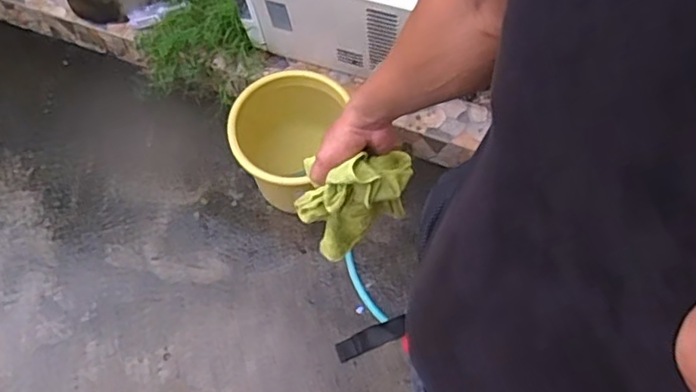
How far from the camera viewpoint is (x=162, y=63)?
169.7 cm

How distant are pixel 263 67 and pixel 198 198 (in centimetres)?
42.2

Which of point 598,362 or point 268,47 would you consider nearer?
point 598,362

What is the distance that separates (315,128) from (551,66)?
1.337m

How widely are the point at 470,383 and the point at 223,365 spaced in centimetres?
119.6

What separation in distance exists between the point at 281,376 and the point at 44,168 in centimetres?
93.2

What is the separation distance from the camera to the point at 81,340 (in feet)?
4.911

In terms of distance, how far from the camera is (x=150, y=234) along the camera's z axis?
5.343ft

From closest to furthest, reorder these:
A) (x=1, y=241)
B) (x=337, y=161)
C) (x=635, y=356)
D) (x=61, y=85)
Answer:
(x=635, y=356) < (x=337, y=161) < (x=1, y=241) < (x=61, y=85)

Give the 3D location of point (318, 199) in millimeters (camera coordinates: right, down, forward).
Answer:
(-38, 4, 769)

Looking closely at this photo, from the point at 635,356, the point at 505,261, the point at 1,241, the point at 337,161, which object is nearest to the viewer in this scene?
the point at 635,356

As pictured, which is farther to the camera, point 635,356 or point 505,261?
point 505,261

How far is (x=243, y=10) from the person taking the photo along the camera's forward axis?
1.614m

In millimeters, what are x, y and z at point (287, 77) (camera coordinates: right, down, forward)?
(-158, -307, 1525)

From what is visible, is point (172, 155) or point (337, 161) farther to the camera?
point (172, 155)

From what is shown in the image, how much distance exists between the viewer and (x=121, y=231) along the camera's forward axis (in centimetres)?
163.0

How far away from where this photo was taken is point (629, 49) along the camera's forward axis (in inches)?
8.71

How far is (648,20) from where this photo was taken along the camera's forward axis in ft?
0.698

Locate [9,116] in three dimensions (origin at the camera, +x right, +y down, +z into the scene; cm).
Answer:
(-105.0, -24.5, 182.5)

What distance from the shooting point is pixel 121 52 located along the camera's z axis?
182.3cm

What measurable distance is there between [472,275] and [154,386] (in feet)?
4.207

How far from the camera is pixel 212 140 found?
1.757 metres

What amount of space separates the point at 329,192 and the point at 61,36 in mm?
1571
